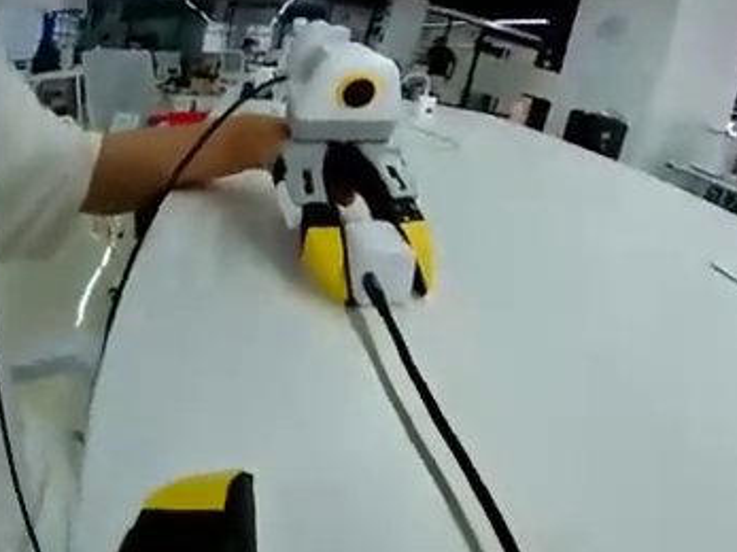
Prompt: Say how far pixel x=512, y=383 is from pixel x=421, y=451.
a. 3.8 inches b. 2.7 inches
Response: b

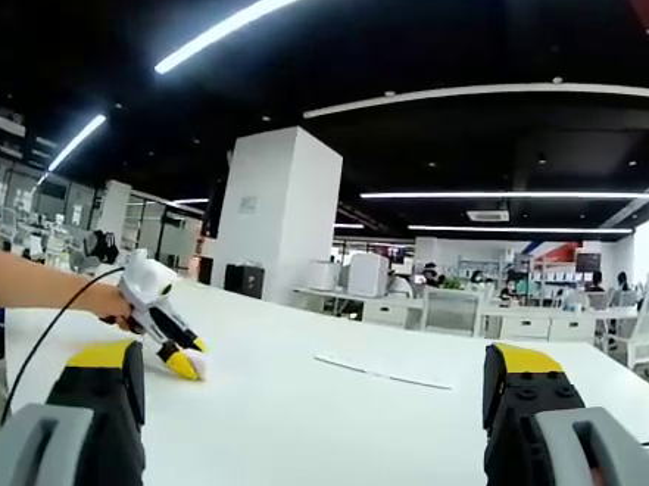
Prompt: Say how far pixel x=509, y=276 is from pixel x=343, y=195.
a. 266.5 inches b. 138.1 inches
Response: b

